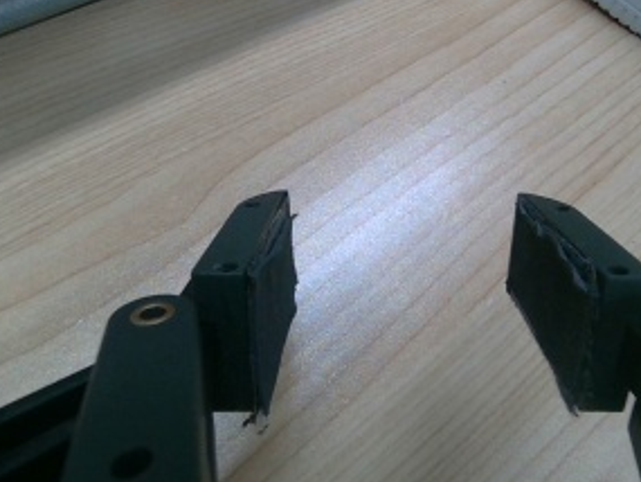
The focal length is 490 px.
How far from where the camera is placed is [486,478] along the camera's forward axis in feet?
0.38

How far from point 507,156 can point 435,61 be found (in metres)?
0.04

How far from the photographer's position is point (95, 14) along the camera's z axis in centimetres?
16.9

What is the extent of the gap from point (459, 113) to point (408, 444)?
108mm

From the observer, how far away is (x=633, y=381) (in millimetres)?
73

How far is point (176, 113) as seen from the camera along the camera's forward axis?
0.508ft

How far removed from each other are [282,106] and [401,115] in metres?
0.04

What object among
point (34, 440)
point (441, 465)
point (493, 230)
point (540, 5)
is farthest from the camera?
point (540, 5)

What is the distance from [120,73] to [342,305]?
0.334 ft

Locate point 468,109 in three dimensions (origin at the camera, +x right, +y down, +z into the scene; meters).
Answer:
(0.052, -0.046, 0.165)

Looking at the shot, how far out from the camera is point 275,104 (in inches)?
6.27

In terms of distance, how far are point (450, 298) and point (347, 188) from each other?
0.147 feet

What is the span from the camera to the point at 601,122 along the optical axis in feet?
0.55

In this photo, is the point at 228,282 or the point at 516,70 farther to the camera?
the point at 516,70

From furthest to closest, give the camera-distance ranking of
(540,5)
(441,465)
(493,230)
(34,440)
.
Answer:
(540,5) > (493,230) > (441,465) > (34,440)

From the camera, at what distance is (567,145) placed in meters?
0.16

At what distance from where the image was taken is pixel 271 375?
0.09 metres

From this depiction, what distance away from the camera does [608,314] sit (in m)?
0.07

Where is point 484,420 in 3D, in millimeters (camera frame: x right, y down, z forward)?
(42, 46, 122)

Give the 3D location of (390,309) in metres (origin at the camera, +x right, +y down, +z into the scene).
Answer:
(0.019, 0.019, 0.133)

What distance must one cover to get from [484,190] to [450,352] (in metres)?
0.05

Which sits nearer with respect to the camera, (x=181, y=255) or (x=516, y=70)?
(x=181, y=255)

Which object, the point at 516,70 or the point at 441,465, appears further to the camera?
the point at 516,70
